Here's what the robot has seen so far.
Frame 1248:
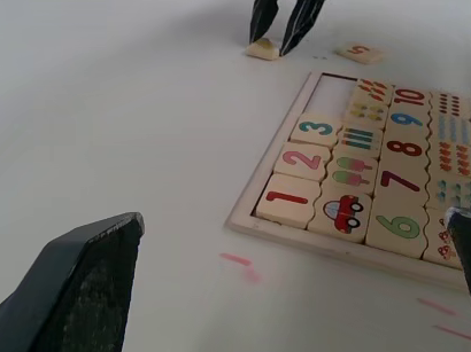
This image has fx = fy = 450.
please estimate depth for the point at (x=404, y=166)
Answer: 26.3 centimeters
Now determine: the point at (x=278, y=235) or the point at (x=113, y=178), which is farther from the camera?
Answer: The point at (x=113, y=178)
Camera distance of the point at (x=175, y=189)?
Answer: 24.6 centimeters
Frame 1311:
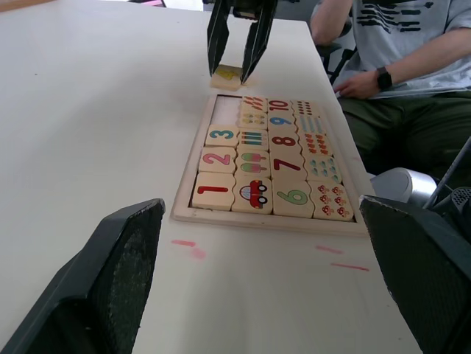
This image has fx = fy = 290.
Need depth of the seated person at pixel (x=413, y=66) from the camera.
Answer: 86.2 centimeters
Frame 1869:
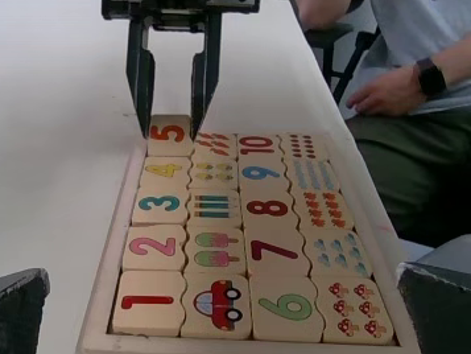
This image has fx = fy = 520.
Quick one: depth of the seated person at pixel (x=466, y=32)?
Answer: 103.6 centimeters
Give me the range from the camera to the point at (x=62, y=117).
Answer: 37.0 centimeters
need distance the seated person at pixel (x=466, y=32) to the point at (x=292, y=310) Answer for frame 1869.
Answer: 96.6 centimeters
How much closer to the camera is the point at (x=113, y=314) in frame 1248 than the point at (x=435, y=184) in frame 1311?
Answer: 31.1 centimeters
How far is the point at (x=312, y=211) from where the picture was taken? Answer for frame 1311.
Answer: 19.8 centimeters
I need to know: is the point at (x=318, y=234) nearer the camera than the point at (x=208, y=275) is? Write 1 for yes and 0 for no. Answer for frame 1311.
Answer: 0
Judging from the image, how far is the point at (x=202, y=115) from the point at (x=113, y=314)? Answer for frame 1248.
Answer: 23.7 centimeters
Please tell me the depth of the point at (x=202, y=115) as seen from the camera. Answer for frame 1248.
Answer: 31.1 centimeters
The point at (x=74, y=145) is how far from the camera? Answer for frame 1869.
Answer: 33.3 centimeters
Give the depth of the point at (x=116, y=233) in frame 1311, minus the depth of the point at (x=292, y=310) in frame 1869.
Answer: -14.6 centimeters
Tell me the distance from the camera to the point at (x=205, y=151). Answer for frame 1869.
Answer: 33.1 centimeters
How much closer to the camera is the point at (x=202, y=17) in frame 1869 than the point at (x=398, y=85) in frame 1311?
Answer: 55.5 centimeters
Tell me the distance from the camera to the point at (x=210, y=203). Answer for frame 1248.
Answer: 23.9 centimeters
